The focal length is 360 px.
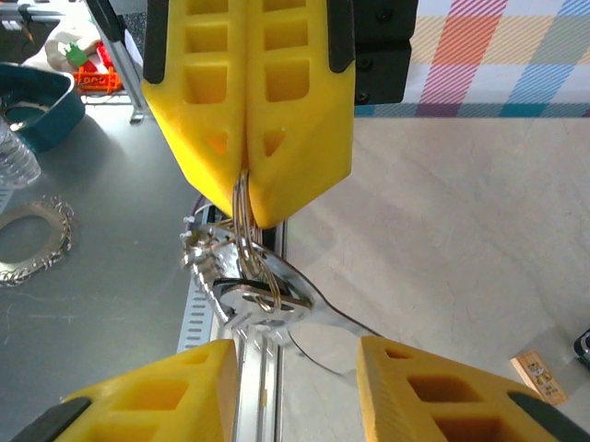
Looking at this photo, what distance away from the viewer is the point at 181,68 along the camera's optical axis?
8.3 cm

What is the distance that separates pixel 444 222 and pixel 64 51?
32.65 inches

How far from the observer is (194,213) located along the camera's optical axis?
1.886 feet

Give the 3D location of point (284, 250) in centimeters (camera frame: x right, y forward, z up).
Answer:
(-0.9, 54.2, -4.3)

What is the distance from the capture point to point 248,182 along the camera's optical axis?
76 mm

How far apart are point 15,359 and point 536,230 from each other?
75.7cm

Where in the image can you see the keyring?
[241,215]

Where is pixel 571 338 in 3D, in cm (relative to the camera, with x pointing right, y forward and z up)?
(36.2, 46.3, -15.0)

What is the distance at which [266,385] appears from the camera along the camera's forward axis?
441 millimetres

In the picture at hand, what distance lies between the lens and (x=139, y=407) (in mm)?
72

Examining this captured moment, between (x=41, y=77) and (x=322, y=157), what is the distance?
0.828 meters

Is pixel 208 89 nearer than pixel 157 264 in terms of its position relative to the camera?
Yes

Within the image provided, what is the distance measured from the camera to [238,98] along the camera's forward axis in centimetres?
8.0

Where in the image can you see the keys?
(253,286)

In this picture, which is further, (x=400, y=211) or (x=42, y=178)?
(x=42, y=178)

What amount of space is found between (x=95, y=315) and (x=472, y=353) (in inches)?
19.70

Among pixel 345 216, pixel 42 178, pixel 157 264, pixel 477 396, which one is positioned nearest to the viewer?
pixel 477 396

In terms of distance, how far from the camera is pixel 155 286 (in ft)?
1.686

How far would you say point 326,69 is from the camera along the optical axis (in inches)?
3.11
